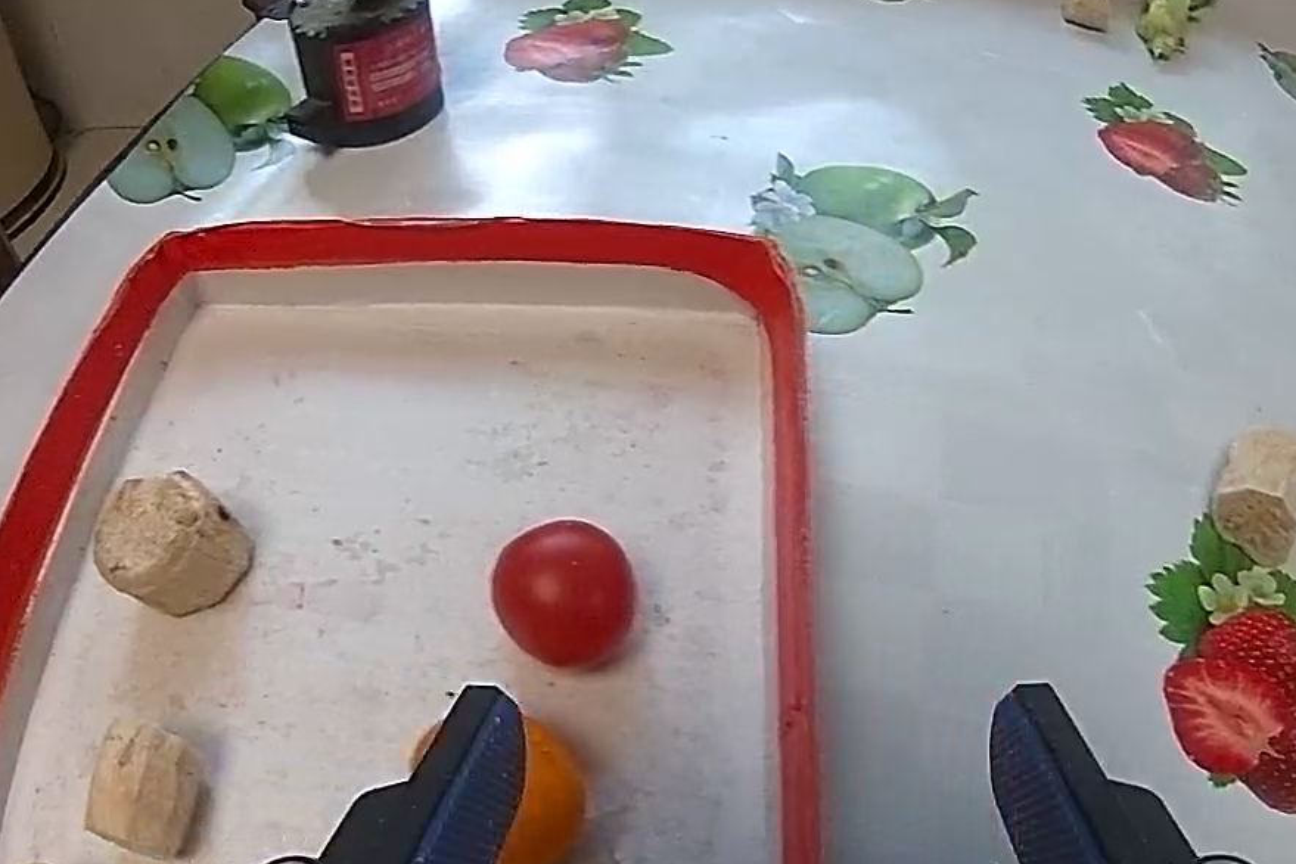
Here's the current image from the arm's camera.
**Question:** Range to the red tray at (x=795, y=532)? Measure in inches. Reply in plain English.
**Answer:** The red tray at (x=795, y=532) has a depth from the camera of 7.9 in.

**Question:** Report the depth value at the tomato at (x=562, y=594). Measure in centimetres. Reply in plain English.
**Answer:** In camera coordinates, the tomato at (x=562, y=594) has a depth of 18.8 cm.

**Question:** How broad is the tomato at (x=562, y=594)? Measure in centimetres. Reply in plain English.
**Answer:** The tomato at (x=562, y=594) measures 3.2 cm across.

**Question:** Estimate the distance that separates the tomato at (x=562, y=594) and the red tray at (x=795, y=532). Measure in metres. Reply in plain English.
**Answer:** The tomato at (x=562, y=594) and the red tray at (x=795, y=532) sit about 0.053 m from each other.

